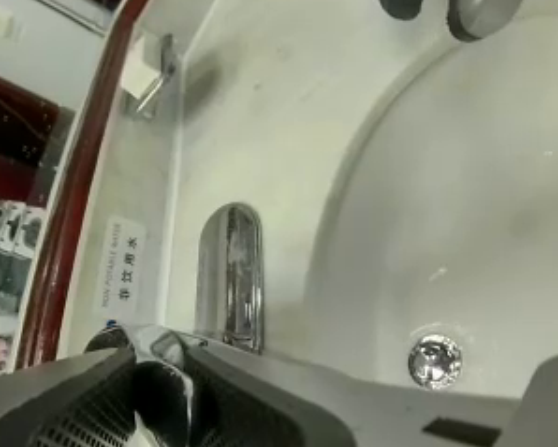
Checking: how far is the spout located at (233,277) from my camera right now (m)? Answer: 0.229 metres
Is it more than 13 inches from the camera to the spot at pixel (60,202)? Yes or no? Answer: No
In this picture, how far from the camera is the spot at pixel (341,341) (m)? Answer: 0.232 metres
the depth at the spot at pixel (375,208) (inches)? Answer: 9.9 inches
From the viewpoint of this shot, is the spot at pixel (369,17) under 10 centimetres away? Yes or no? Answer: No
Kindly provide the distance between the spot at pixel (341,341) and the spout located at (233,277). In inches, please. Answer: 4.0 inches
